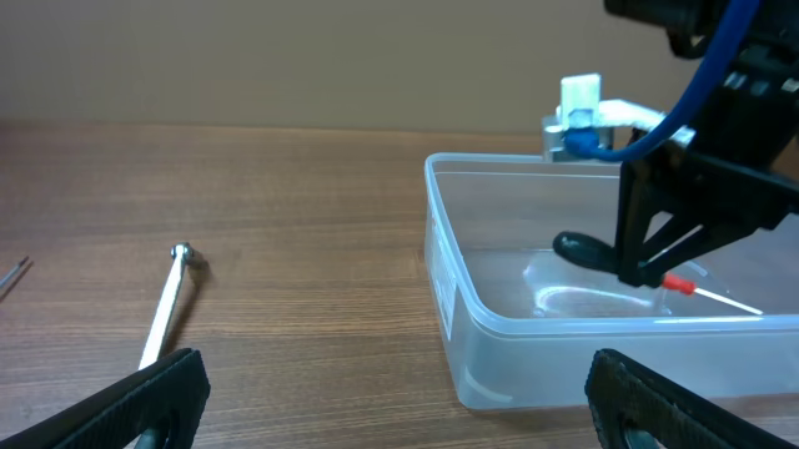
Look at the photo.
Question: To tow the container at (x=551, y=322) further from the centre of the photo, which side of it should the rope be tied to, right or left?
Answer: right

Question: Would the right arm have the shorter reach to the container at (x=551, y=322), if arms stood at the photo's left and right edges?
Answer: yes

